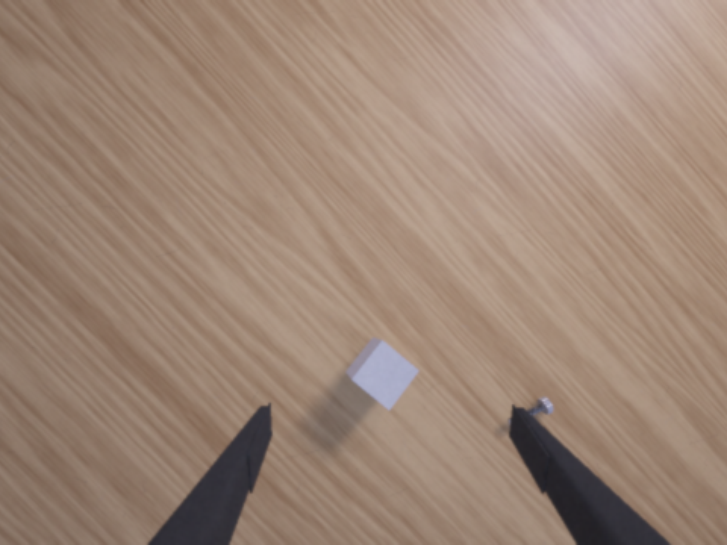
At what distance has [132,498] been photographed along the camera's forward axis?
19.3 centimetres

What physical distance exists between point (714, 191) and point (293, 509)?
34.0 cm

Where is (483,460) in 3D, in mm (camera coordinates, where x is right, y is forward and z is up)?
(69, 226, -109)

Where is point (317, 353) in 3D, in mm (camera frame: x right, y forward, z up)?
(-26, 216, -45)

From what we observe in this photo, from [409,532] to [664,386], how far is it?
18.4 cm

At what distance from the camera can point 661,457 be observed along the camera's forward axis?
0.245m

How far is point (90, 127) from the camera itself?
0.679ft

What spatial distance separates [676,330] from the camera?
0.256 meters

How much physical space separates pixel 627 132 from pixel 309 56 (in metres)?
0.215

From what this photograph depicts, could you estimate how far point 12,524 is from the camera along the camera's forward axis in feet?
0.603

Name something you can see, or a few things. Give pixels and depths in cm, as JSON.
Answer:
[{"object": "block", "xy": [382, 373], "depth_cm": 19.6}, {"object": "bolt", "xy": [541, 407], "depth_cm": 22.8}]

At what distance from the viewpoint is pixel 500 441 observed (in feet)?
0.750

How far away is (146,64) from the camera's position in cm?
21.5

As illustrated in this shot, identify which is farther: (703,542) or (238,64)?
(703,542)

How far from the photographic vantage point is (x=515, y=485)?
0.746 feet

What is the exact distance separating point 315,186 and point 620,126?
210mm
